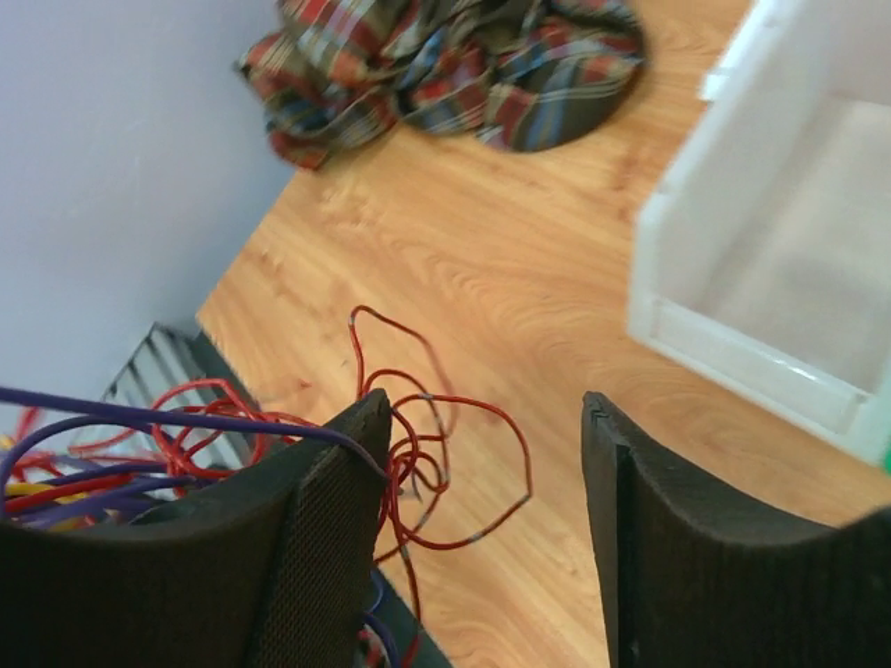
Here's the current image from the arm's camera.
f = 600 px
- Which of the image's two halves, right or left, should you print if you want the part of the white bin at (876, 142) out of the print?
(1) right (2) left
- (2)
- If the left and right halves of the photo were swapped, would the part of the white bin at (876, 142) end up in the left half?
(1) no (2) yes
- (2)
